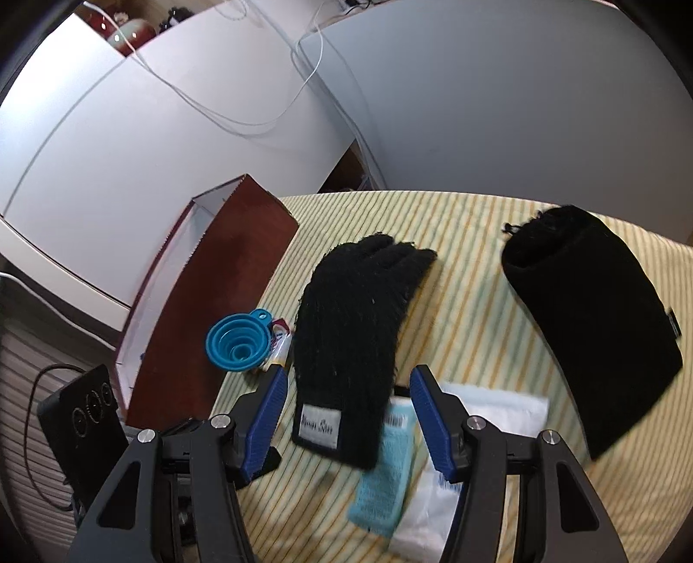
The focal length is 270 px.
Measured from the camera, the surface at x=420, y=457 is 14.9 centimeters away.
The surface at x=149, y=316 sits 34.2 centimeters from the camera.
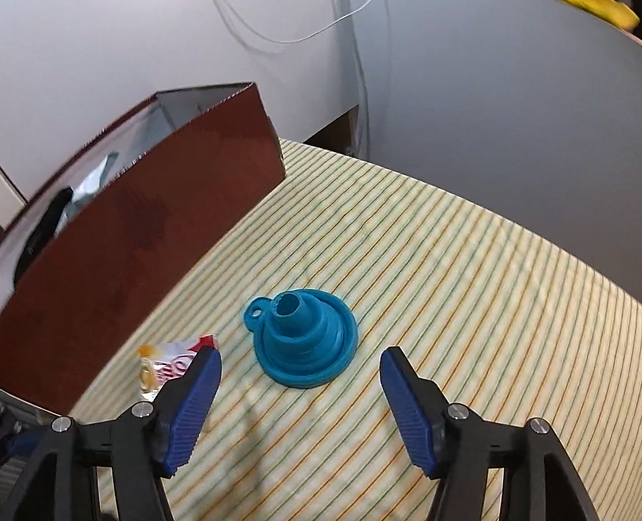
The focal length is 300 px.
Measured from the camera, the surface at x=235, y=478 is 12.7 centimeters away.
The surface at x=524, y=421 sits 11.8 centimeters from the camera.
